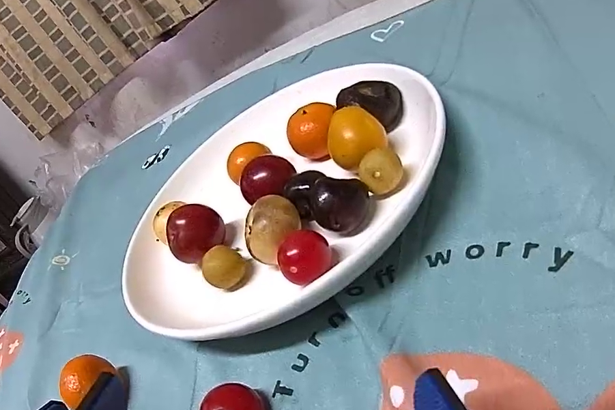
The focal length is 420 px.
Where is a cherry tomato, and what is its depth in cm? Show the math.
Position in the image: (303, 254)
Edges: (281, 271), (326, 240)
Apparent span = sqrt((326 - 281)^2 + (271 - 240)^2) = 55 px
Actual span: about 2.7 cm
Depth = focal length * actual span / apparent span = 420 * 2.7 / 55 = 20.6 cm
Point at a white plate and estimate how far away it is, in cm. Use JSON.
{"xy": [166, 294], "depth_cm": 29.0}
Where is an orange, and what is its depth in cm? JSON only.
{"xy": [306, 127], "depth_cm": 28.0}
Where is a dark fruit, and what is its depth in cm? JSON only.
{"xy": [379, 97], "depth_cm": 26.0}
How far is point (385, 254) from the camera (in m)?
0.22
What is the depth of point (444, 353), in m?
0.16
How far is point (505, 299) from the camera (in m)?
0.16
